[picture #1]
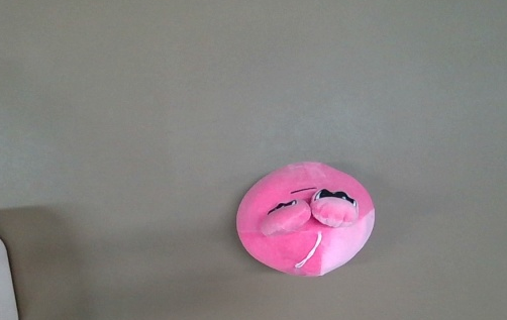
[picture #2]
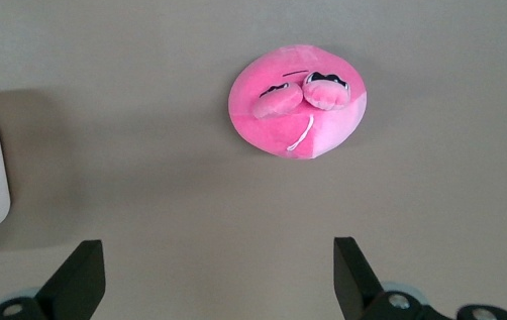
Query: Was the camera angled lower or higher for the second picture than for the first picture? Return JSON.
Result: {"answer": "lower"}
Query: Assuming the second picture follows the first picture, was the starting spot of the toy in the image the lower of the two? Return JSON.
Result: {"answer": "yes"}
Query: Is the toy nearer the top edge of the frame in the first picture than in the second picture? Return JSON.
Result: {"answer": "no"}
